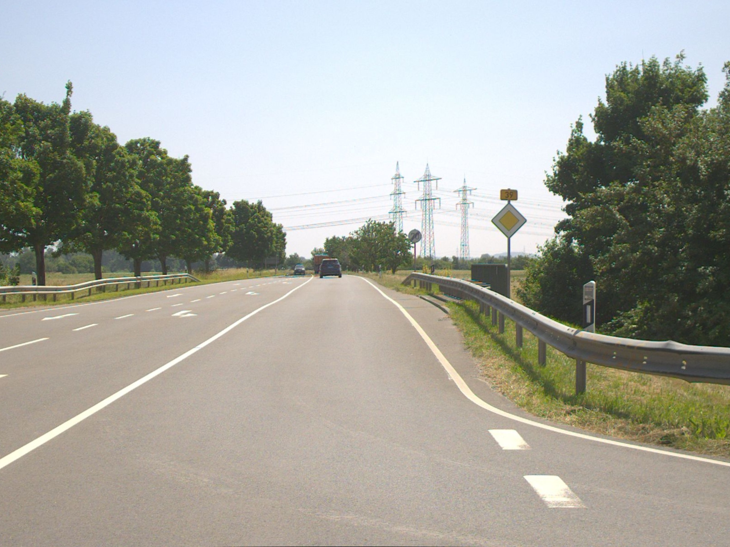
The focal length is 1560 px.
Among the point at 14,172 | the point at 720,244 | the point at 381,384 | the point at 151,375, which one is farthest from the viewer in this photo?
the point at 14,172

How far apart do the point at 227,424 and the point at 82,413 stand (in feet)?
5.91

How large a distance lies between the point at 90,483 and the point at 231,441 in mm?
2650

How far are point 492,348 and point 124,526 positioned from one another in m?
15.5

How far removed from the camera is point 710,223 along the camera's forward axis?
36.6m

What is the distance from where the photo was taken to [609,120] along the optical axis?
55.3 metres

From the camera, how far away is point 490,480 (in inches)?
436

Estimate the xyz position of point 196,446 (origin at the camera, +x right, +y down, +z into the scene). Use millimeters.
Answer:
(-1382, 1414, 12824)

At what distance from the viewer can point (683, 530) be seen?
901cm

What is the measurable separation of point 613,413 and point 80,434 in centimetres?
493

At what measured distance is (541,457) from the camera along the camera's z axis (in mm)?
12469

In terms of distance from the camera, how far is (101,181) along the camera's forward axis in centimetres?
6814

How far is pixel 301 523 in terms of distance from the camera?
9.21 metres

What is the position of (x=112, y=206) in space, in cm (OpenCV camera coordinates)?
(-1131, -297, 6984)

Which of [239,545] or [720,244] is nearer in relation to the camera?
[239,545]

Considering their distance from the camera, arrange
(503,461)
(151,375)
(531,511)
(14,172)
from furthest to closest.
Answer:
1. (14,172)
2. (151,375)
3. (503,461)
4. (531,511)

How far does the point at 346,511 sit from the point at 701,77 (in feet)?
157

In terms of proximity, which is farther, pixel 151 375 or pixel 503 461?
pixel 151 375

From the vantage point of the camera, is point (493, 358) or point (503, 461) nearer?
point (503, 461)

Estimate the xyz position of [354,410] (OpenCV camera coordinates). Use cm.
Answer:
(-10, 140, 1597)

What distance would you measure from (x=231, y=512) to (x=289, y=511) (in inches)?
14.0

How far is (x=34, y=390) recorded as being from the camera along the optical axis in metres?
17.9

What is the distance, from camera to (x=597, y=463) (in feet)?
39.4
